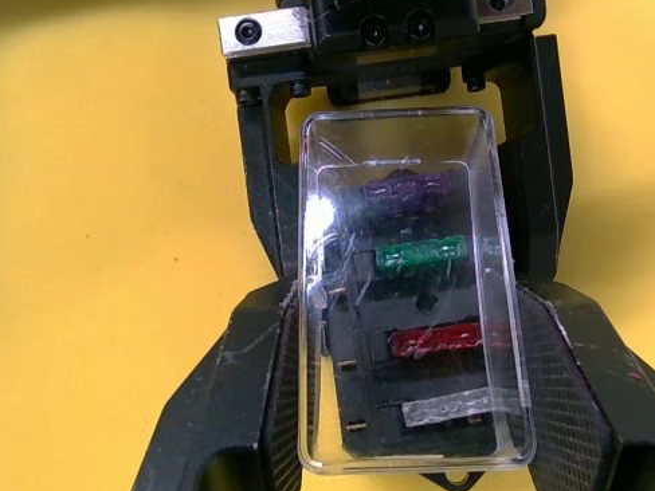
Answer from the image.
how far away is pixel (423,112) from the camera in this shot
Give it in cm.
The depth is 10.7 centimetres.
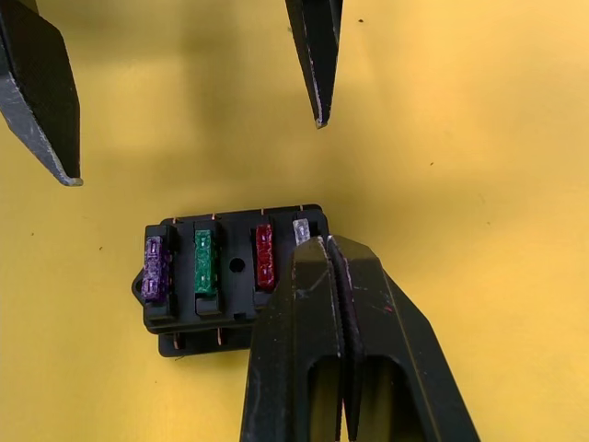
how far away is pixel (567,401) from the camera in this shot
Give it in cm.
The depth is 12.5 centimetres.
